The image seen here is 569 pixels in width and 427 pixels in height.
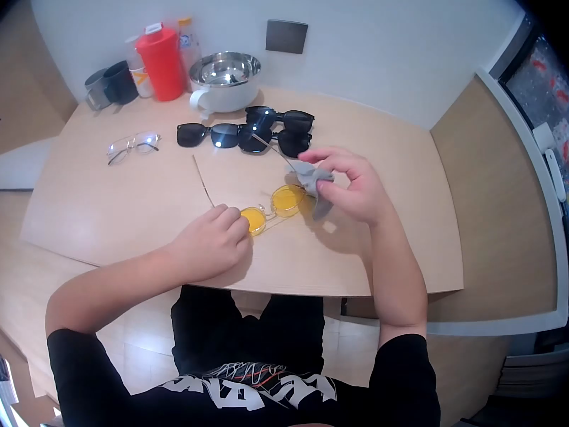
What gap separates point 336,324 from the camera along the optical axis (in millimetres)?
1072

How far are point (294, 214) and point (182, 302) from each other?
0.42 metres

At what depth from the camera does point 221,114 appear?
17.55 inches

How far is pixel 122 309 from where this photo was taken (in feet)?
0.71

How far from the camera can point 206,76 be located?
40.2 cm

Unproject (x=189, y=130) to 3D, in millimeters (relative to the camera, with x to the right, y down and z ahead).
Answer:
(-194, -178, 405)

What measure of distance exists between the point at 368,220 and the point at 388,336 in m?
0.21

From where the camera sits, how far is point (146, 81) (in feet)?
1.25

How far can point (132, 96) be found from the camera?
16.84 inches

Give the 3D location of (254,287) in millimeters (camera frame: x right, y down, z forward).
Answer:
(-49, 122, 346)

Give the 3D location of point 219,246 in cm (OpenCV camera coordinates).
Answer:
(-8.0, 4.1, 25.8)

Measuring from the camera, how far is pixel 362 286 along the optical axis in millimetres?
358

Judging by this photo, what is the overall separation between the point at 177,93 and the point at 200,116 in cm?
12.6

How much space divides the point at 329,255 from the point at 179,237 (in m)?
0.25

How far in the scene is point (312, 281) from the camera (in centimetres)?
35.7

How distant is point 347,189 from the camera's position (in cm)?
26.7

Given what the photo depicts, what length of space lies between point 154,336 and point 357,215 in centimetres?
123.4
